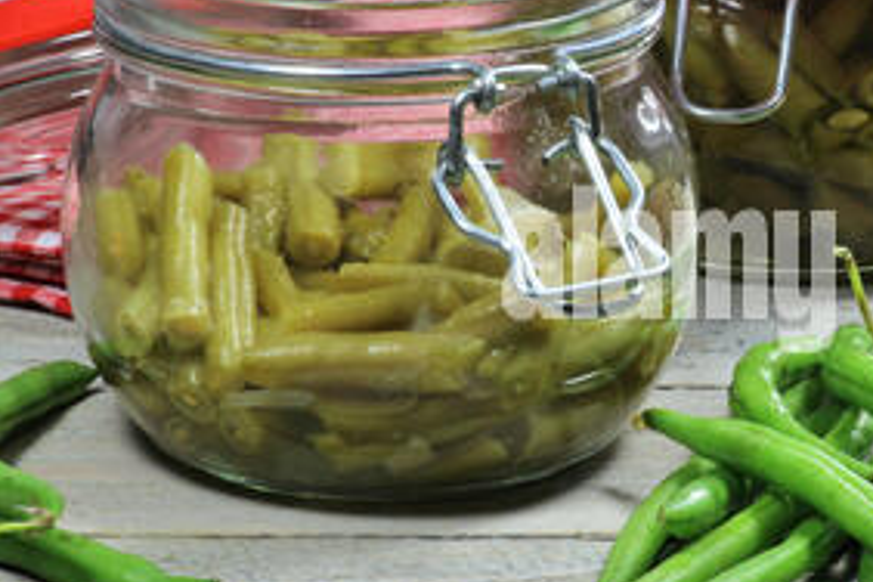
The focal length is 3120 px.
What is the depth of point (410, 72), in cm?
54.4
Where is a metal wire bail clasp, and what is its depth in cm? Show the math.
Location: (595, 171)
Endpoints: (472, 85), (633, 304)
Span in the image = √((633 − 472)² + (304 − 85)²) = 272 px
True span ≈ 4.8 cm
Distance = focal length × true span ÷ span in the image = 3120 × 4.8 ÷ 272 = 55.1 cm
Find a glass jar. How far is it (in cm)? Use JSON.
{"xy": [382, 181], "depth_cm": 56.0}
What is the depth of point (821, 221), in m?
0.666
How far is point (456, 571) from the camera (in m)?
0.558
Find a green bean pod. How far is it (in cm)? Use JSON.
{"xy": [815, 493], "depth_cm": 54.9}
